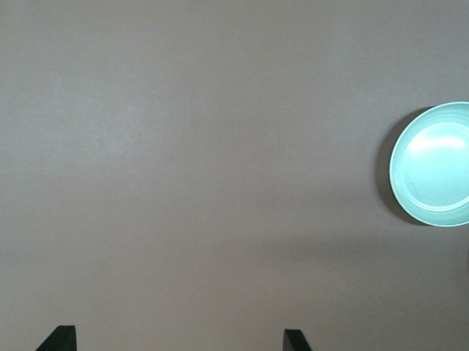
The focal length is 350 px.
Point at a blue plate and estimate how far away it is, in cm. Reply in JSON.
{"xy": [440, 157], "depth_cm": 57.4}
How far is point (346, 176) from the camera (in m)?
0.591
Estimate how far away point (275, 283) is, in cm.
62.7
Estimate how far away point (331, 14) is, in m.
0.549
